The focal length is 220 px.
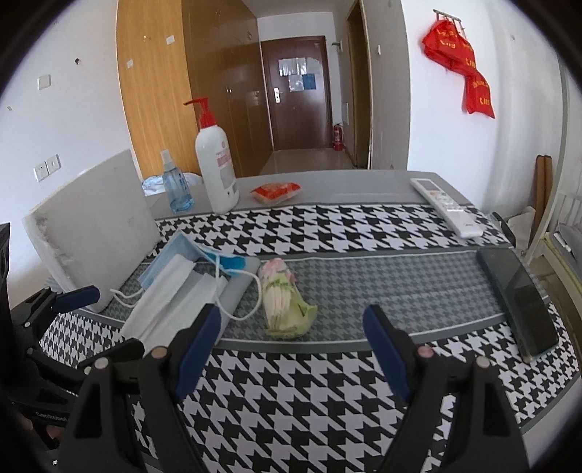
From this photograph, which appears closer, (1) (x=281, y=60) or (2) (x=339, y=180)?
(2) (x=339, y=180)

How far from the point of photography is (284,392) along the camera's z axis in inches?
5.49

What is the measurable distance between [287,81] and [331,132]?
116.8cm

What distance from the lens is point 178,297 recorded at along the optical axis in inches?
8.19

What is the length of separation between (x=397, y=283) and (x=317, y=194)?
0.747ft

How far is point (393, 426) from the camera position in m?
0.105

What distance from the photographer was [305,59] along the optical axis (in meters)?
2.573

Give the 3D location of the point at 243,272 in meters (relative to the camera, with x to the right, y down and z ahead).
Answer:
(-0.044, 0.023, 0.203)

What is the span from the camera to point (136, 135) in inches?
46.21

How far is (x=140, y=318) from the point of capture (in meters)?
0.184

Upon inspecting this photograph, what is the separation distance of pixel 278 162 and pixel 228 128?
4.665 feet

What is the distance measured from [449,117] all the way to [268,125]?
9.919ft

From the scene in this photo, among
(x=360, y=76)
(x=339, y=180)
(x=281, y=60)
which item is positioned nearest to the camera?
(x=339, y=180)

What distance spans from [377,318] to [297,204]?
0.293m

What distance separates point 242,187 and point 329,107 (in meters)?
3.484

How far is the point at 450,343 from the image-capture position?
144 millimetres

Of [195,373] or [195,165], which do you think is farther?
[195,165]

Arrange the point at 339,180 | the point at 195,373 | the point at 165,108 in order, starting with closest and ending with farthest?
the point at 195,373 → the point at 339,180 → the point at 165,108

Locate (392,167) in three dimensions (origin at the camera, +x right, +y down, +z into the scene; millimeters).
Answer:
(713, -567, 1385)

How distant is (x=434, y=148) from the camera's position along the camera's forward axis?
1.030m

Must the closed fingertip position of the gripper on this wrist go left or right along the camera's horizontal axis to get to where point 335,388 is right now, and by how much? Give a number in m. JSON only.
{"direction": "right", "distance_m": 0.031}

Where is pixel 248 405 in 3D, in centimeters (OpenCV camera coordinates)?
(-3.2, 11.6, 13.2)

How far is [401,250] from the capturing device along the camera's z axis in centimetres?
24.8

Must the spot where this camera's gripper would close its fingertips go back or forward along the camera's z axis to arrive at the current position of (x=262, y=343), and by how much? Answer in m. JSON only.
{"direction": "forward", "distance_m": 0.046}

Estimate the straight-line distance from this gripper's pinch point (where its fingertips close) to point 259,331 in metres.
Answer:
0.073

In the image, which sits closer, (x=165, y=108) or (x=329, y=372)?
(x=329, y=372)

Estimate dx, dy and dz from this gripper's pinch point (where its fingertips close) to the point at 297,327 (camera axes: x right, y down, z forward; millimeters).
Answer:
(3, 21, 24)
